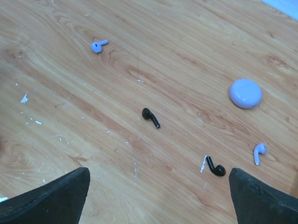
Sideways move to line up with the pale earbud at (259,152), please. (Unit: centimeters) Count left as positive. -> -13
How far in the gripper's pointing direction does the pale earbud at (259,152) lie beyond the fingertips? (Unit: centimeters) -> 12
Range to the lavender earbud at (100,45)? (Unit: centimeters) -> 37
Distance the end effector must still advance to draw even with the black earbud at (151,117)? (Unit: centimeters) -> 16
